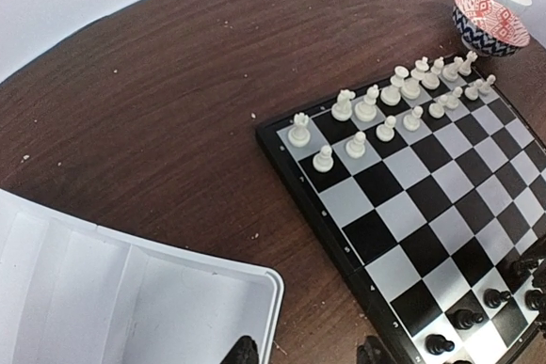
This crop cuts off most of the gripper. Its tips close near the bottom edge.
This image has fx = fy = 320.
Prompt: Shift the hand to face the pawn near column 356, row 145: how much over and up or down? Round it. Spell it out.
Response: Right by four centimetres, up by one centimetre

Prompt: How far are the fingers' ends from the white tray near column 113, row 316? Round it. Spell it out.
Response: Fifteen centimetres

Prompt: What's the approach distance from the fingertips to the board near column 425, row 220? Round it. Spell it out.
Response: Fourteen centimetres

